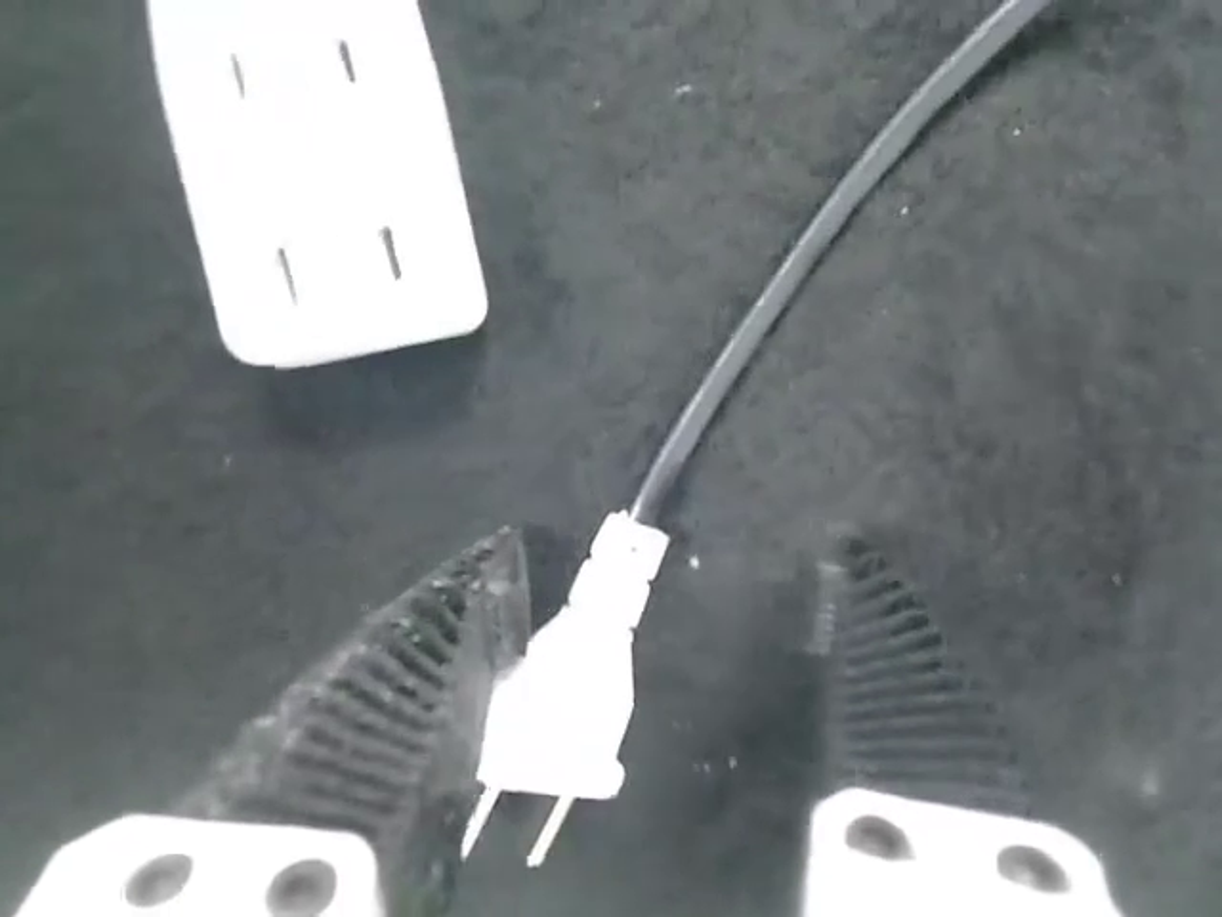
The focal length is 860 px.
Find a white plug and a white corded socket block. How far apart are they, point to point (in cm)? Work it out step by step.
White plug: pixel (562, 707), depth ≈ 12.4 cm
White corded socket block: pixel (308, 123), depth ≈ 10.8 cm
Offset across the image ≈ 8.3 cm
Depth offset = 12.4 - 10.8 = 1.6 cm
Straight-line distance = √(offset across the image² + depth offset²) = √(8.3² + 1.6²) = 8.5 cm
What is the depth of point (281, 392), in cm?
12.2
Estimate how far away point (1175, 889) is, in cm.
14.7
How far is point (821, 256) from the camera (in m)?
0.125
